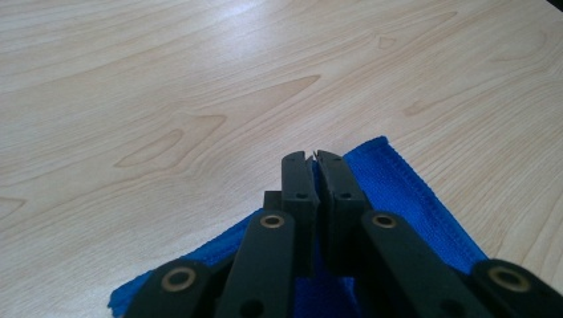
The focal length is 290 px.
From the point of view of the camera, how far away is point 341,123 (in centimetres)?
17.9

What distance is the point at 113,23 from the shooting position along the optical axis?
182 mm

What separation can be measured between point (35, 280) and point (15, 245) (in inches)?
0.69

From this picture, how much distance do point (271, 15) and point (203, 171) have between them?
0.446 feet

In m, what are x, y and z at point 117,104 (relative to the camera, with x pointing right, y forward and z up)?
(-0.089, 0.156, 0.030)

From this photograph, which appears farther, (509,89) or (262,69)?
(509,89)

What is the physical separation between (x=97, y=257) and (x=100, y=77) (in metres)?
0.100

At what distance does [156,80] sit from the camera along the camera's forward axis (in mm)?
168

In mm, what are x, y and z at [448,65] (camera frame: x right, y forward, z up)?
(132, 227, 74)

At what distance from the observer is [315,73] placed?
19.5 cm

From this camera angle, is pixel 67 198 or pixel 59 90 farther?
pixel 59 90

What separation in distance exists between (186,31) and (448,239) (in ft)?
0.653

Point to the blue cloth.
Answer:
(404, 192)

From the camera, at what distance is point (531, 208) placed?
0.582ft

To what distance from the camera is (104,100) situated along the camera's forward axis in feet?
0.509

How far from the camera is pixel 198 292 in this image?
0.054 metres

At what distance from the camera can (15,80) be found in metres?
0.151

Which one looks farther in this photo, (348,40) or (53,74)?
(348,40)
